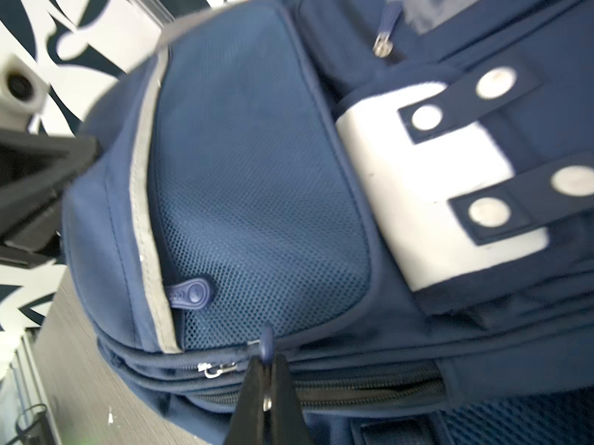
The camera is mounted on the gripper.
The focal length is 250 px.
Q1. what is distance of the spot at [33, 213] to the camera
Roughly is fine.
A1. 13cm

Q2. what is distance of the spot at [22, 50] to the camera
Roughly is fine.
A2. 40cm

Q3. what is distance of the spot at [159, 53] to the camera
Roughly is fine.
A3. 19cm

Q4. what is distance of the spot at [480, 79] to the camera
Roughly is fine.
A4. 13cm

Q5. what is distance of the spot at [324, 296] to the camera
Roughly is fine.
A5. 11cm

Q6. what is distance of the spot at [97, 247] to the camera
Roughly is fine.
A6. 12cm

